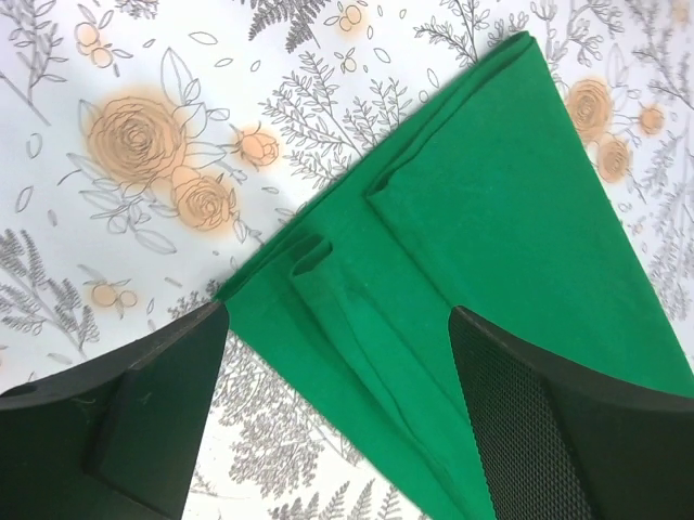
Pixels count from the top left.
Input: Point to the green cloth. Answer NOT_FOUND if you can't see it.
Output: x=510, y=195
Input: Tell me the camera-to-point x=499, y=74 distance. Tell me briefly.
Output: The camera sees point x=499, y=74 at a depth of 24.0 centimetres.
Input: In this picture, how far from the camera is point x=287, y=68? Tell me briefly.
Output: Point x=287, y=68 appears at a camera distance of 21.3 centimetres.
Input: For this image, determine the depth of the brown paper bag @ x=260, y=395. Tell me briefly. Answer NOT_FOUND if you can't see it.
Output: NOT_FOUND
